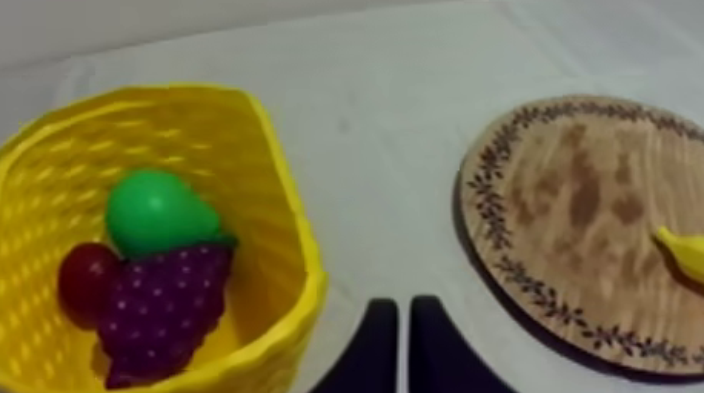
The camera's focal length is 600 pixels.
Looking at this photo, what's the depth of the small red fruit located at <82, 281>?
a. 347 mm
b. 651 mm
a

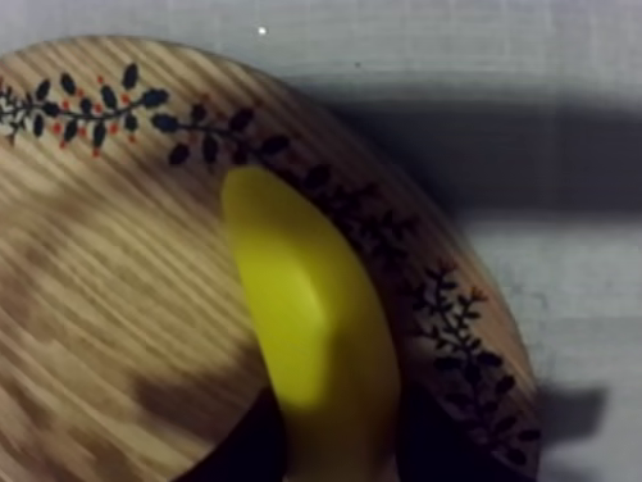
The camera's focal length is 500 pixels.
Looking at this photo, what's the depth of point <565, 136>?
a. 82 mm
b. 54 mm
a

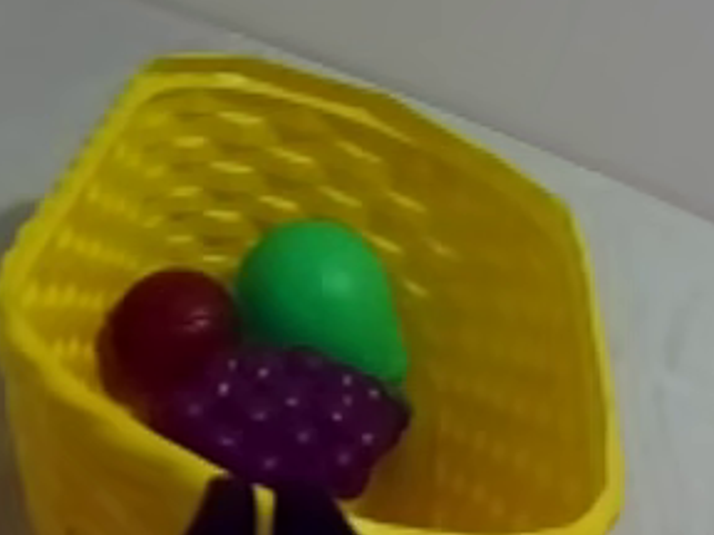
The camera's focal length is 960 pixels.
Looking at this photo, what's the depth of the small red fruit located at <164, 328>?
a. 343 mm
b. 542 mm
a

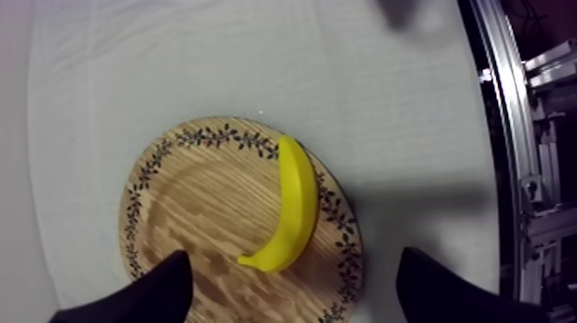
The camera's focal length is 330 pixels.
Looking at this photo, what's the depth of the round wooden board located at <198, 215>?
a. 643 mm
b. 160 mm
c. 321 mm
c

